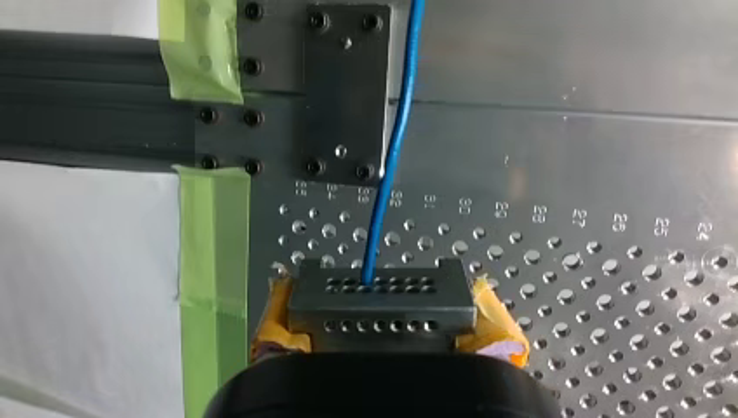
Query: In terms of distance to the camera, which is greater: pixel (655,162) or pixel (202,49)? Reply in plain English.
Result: Of pixel (655,162) and pixel (202,49), the one with the larger depth is pixel (202,49).
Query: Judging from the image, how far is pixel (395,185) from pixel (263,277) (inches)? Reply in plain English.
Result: Measured point to point, pixel (395,185) and pixel (263,277) are 4.2 inches apart.
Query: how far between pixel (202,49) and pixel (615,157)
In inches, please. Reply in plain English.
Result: The 3D distance between pixel (202,49) and pixel (615,157) comes to 9.4 inches.
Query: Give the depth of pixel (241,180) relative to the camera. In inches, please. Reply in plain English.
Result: The distance from the camera to pixel (241,180) comes out to 12.9 inches.
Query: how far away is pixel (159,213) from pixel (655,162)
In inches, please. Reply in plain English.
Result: The real-world distance between pixel (655,162) and pixel (159,213) is approximately 11.7 inches.
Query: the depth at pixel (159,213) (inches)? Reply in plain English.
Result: The range from the camera to pixel (159,213) is 13.8 inches.
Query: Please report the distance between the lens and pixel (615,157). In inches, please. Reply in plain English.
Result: Pixel (615,157) lies at roughly 10.6 inches from the camera.
